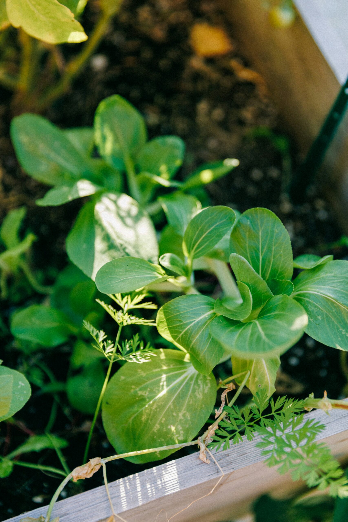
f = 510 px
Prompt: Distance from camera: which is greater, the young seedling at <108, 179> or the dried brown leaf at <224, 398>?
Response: The young seedling.

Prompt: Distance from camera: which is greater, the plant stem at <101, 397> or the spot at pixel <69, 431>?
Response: The spot at pixel <69, 431>.

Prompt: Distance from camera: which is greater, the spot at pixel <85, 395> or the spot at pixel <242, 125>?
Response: The spot at pixel <242, 125>.

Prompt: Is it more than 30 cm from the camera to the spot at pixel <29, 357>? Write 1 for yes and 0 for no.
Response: 1

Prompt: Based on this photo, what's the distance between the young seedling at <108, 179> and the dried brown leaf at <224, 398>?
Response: Approximately 26.3 cm.

